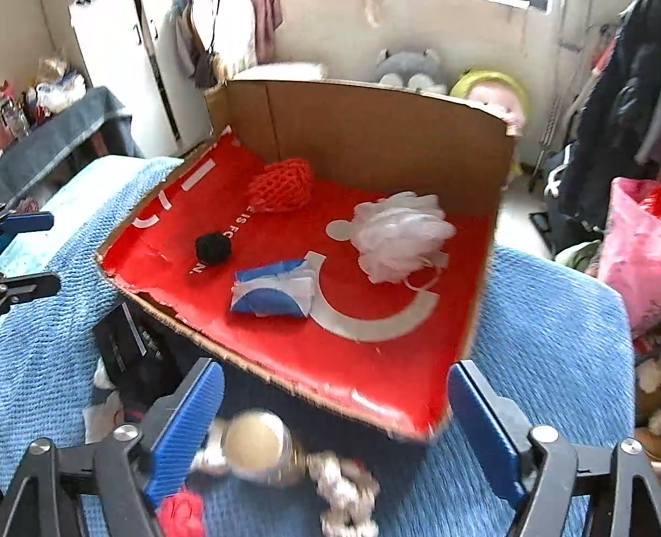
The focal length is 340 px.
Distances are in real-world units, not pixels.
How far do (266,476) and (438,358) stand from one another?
0.553 ft

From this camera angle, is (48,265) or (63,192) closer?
(48,265)

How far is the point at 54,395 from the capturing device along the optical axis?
0.836ft

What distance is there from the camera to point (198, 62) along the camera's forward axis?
1.483 metres

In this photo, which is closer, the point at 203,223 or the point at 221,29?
the point at 203,223

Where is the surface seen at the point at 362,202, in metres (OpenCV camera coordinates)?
(0.038, -0.080, 0.398)

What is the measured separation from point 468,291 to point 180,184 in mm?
352

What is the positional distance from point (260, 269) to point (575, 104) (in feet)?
5.348

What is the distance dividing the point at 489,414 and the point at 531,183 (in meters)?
1.826

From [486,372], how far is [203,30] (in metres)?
1.894

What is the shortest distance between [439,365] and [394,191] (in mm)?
218

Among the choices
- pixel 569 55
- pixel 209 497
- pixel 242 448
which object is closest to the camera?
pixel 242 448

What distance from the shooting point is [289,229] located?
0.377m

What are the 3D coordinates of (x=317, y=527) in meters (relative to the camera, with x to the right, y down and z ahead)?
(-0.010, 0.186, 0.190)

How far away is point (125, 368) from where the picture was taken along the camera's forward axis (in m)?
0.211

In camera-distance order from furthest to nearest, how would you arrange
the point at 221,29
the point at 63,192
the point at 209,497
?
the point at 221,29, the point at 63,192, the point at 209,497

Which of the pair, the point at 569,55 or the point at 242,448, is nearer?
the point at 242,448

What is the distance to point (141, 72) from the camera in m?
1.354

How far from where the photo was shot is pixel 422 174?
355 mm

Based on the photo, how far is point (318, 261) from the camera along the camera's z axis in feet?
1.121

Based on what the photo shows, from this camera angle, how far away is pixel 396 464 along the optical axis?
217 mm

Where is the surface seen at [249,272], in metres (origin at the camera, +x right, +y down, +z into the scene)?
(-0.075, 0.003, 0.308)

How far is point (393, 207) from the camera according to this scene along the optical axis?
0.292 metres
